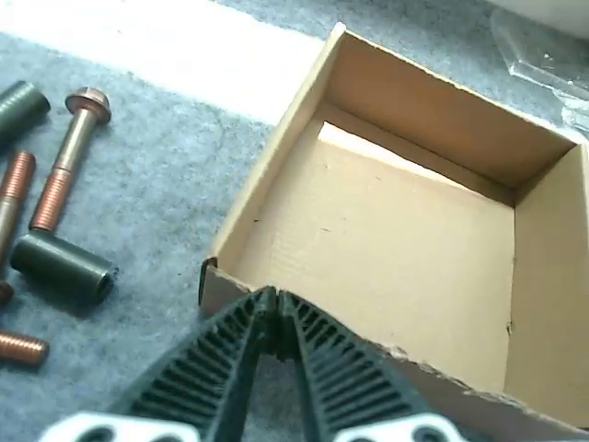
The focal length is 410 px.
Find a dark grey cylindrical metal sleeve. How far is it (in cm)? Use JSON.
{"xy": [46, 258], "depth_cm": 15.6}
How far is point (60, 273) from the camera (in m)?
0.157
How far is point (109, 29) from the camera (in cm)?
24.1
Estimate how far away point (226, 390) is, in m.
0.086
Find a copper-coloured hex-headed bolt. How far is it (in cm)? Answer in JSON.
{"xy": [21, 349], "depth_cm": 14.7}
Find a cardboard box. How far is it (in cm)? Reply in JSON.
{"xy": [408, 204], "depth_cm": 23.7}
